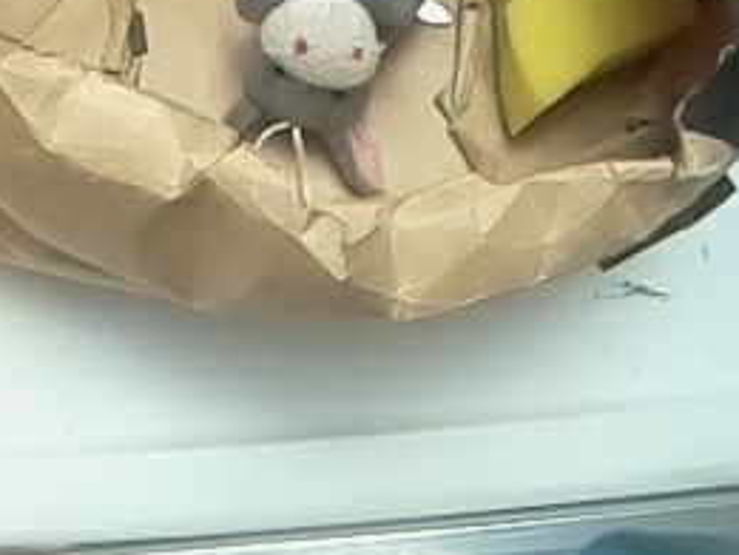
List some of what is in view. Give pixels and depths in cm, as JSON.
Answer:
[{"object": "gray animal", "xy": [328, 27], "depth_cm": 25.2}]

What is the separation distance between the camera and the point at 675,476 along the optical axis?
0.991ft

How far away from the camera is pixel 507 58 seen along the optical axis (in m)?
0.29

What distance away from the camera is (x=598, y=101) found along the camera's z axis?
287mm

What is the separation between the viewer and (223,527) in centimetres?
27.5

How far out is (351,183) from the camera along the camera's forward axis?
28.1 cm
